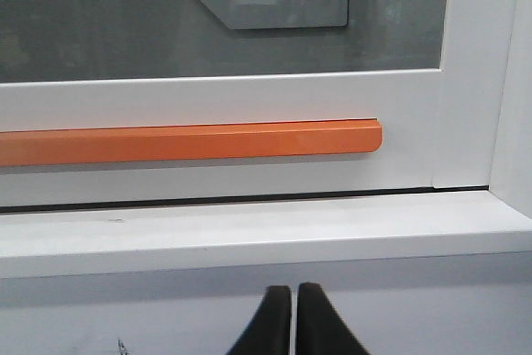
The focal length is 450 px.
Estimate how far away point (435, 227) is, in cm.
37.2
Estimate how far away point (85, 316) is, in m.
0.38
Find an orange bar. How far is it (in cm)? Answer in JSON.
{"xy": [89, 146], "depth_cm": 35.4}
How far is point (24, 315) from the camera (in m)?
0.37
